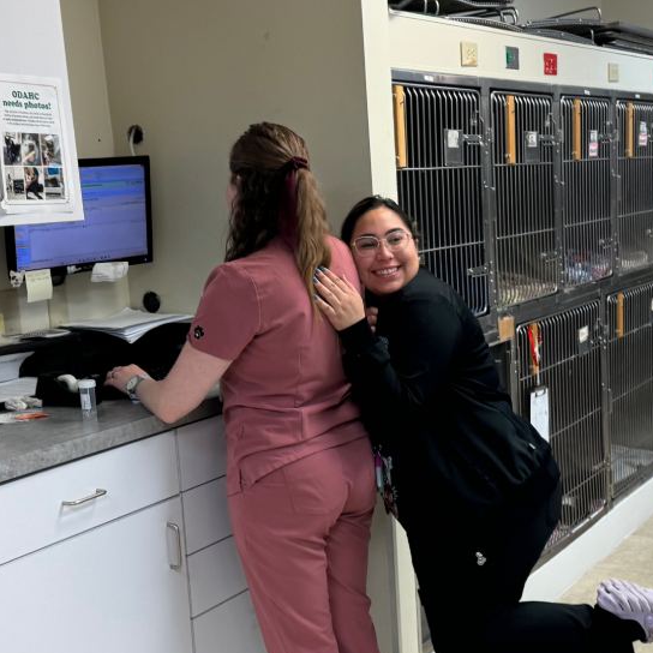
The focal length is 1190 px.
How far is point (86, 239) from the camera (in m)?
2.967
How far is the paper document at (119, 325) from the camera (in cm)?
293.2
